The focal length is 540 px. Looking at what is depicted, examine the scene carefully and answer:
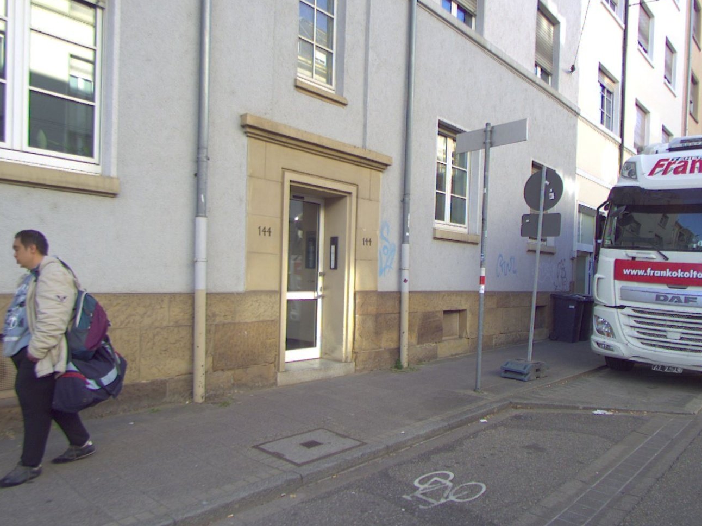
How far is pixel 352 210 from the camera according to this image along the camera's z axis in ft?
24.1

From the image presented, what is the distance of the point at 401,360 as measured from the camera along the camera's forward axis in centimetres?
807

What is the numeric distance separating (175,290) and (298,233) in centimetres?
360

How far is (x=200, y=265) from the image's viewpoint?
214 inches

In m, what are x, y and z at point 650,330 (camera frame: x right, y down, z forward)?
(4.44, 0.97, 8.10)

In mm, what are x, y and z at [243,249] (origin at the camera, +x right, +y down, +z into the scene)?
(-1200, -142, 6003)

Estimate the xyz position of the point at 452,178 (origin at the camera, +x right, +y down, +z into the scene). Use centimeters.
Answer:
(195, -156, 1052)

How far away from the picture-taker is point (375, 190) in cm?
767

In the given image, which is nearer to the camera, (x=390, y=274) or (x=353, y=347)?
(x=353, y=347)

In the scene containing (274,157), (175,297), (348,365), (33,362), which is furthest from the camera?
(348,365)

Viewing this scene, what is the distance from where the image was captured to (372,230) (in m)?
7.64

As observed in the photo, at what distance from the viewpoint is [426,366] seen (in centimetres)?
817

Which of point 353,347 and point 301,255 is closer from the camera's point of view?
point 353,347

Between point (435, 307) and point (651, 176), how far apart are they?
3.76 metres

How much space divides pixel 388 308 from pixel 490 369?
179 centimetres

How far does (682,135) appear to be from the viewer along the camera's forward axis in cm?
841

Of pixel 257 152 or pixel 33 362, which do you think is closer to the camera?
pixel 33 362

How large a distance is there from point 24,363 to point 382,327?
5.09 metres

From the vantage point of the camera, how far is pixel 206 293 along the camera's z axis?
5443mm

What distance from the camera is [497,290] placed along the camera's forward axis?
1052 cm

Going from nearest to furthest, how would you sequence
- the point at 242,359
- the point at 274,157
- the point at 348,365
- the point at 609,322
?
the point at 242,359 → the point at 274,157 → the point at 348,365 → the point at 609,322

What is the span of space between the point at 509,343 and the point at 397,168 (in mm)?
4729

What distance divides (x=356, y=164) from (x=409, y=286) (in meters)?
2.13
